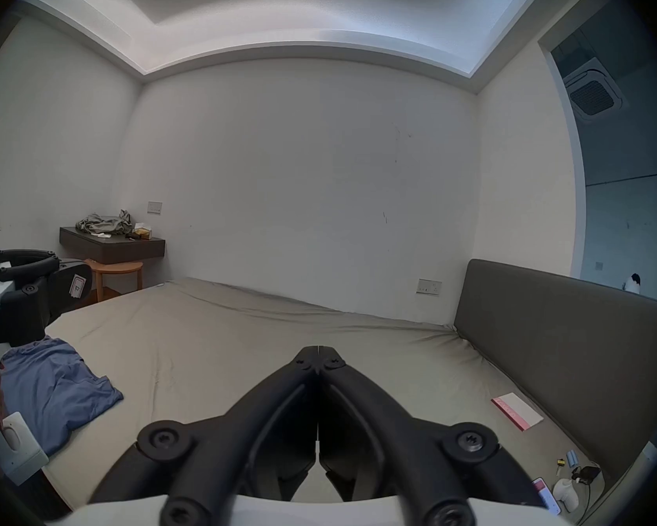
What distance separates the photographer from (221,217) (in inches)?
56.21

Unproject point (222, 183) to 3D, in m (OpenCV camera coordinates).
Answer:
(-0.751, -0.562, 1.398)

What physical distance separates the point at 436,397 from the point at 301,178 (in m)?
1.387

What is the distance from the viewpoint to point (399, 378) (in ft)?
2.519

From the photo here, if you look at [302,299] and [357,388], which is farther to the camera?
[302,299]

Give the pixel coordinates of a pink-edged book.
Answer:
(517, 411)

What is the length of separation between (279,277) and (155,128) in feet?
5.884

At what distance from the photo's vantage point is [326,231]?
140.8 centimetres

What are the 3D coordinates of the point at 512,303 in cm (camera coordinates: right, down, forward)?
(91.4, 20.7, 85.0)

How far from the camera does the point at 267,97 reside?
130.6 centimetres

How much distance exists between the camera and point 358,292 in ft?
4.734

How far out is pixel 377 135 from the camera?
1.318 m

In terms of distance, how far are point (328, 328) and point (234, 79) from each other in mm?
1987

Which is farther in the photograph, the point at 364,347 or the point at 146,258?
the point at 146,258

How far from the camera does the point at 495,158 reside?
1.113 metres

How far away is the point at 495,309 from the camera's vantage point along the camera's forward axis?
3.188ft

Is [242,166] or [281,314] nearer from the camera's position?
[281,314]

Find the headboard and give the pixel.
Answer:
[578,344]

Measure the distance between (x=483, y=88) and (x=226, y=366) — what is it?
2.378 m

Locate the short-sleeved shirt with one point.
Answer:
(58,393)
